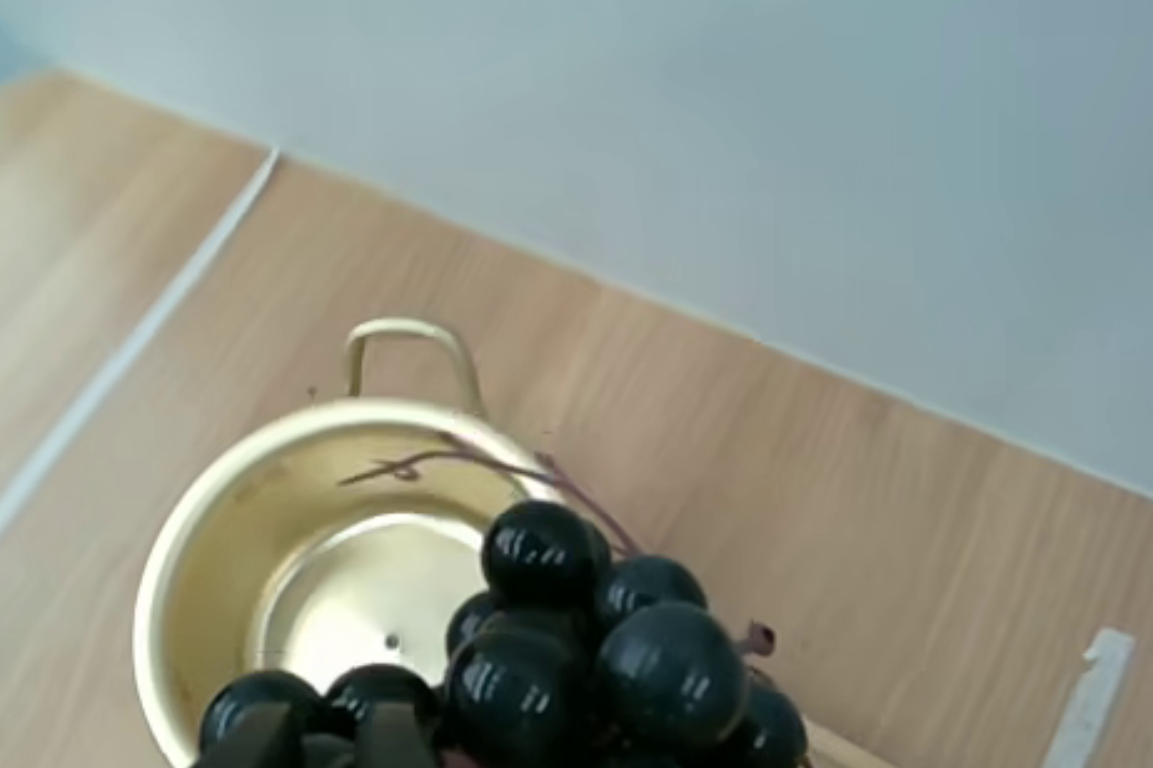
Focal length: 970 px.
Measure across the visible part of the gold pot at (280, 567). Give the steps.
Real size ≈ 16.2 cm
Opposite edges: (153, 735), (485, 422)
Size in the image = sqrt((485 - 153)^2 + (735 - 422)^2) = 456 px
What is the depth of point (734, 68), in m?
0.31
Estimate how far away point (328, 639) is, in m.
0.41
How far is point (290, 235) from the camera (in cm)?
51.2
